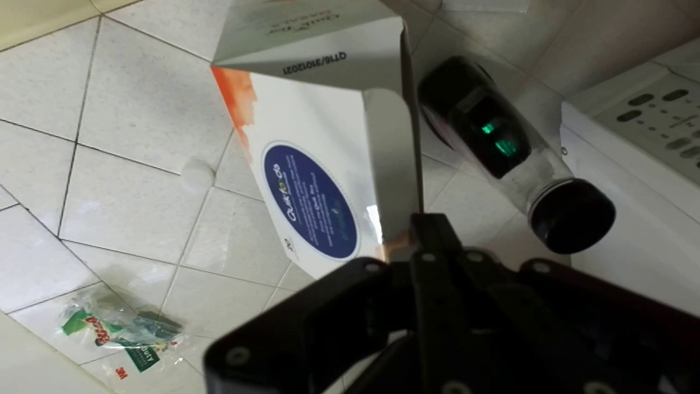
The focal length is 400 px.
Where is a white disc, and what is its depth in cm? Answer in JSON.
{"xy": [197, 175], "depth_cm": 36.3}
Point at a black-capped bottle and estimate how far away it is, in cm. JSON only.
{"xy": [500, 144], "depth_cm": 26.6}
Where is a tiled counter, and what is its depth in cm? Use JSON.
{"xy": [131, 203], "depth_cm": 36.8}
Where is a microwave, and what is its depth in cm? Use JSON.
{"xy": [645, 175], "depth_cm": 29.2}
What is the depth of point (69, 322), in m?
0.42
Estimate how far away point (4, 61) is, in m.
0.28
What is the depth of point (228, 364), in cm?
8.3
